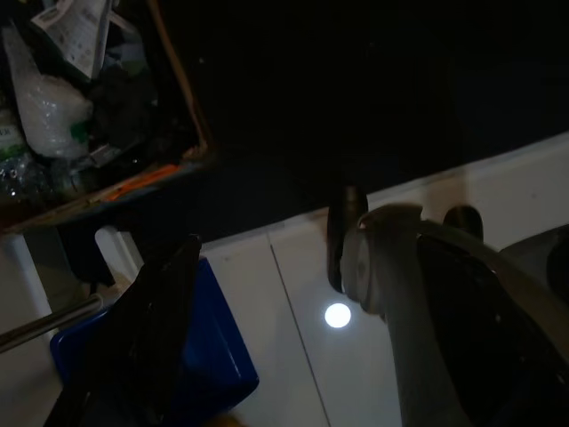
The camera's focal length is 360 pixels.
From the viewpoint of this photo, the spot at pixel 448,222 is 65.2 cm away.
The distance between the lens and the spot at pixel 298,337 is 69.2 cm.
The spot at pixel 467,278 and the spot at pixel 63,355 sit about 68.6 cm from each other.
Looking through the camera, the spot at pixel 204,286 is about 67.9 cm away.
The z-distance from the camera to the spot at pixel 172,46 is 47.9 cm.
